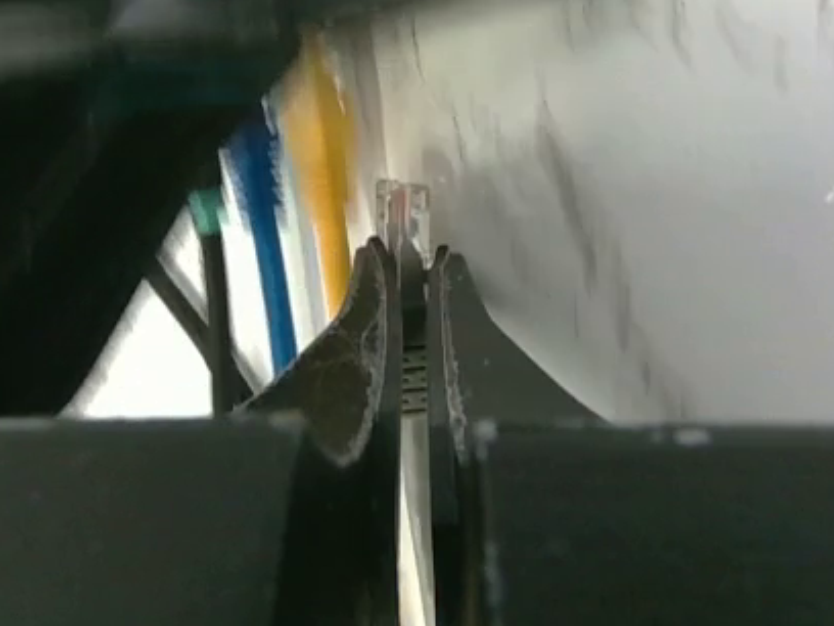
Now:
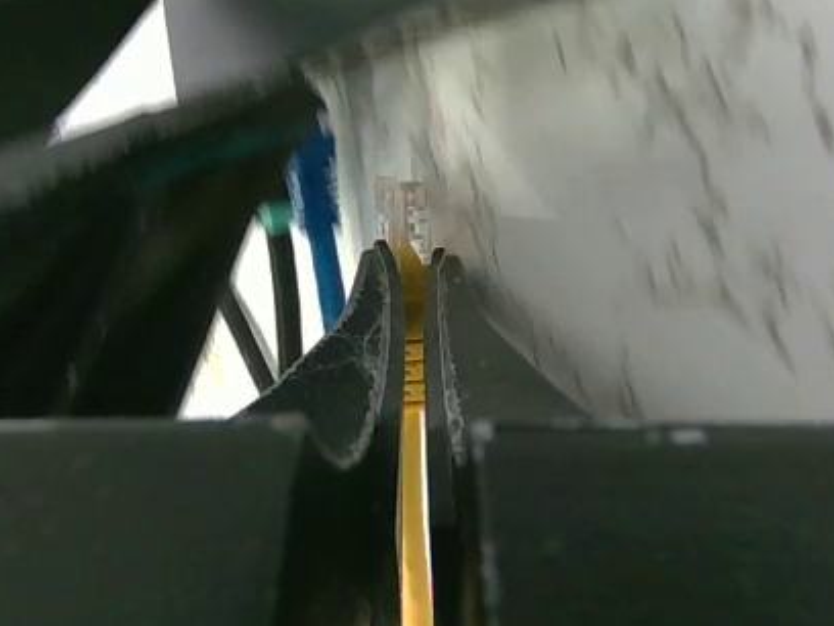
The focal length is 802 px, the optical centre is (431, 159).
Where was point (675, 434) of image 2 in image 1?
on the gripper
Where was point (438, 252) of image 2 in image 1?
on the gripper
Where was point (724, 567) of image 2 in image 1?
on the gripper
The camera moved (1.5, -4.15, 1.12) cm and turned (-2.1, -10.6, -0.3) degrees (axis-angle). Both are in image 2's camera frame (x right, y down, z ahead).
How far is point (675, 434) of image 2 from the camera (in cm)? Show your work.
Same point in image 1: it moves with the camera, so can't triangulate
Depth ≈ 3.4 cm
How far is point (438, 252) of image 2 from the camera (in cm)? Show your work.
Same point in image 1: it moves with the camera, so can't triangulate
Depth ≈ 14.0 cm
